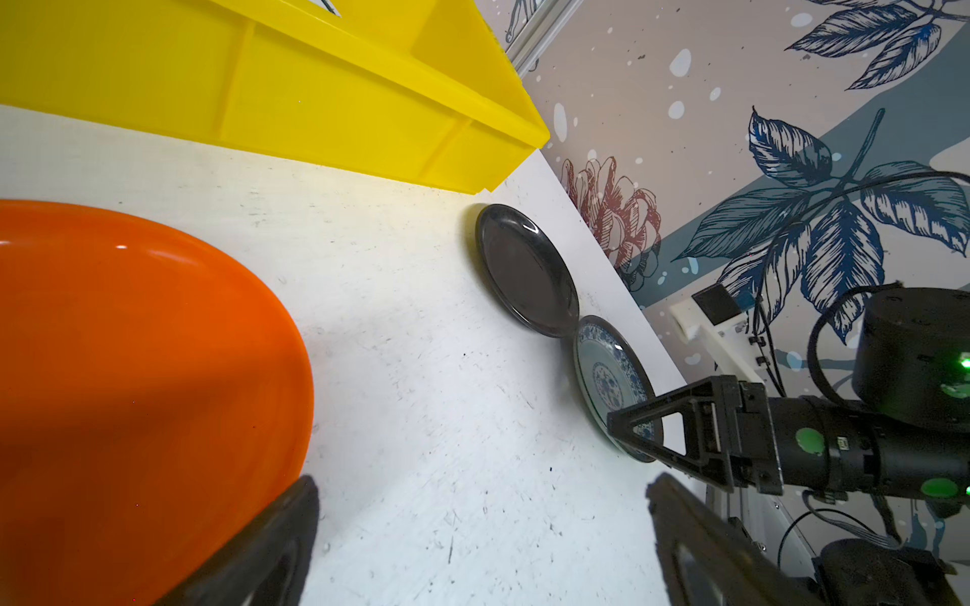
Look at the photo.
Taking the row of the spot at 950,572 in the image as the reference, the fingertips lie above it.
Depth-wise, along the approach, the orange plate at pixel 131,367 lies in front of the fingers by 4 cm.
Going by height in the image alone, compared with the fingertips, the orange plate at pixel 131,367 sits higher.
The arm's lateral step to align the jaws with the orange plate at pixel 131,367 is 13 cm left.
